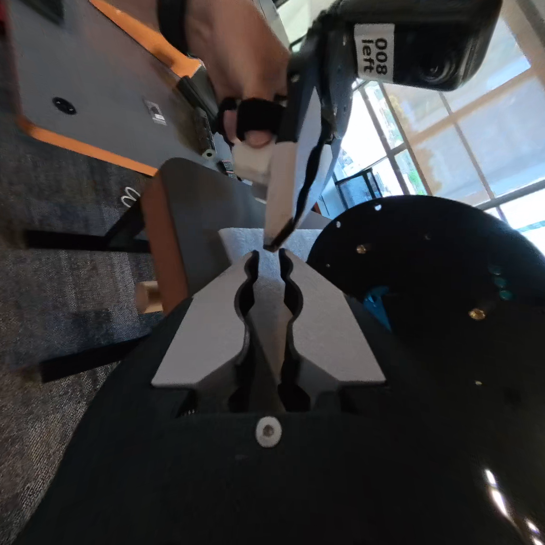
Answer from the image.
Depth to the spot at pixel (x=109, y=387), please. 0.06 m
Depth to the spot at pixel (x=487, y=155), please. 2.70 m
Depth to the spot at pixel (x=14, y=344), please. 0.76 m
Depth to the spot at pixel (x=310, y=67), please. 0.13 m
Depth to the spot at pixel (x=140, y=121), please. 0.60 m
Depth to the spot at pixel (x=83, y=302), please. 0.95 m
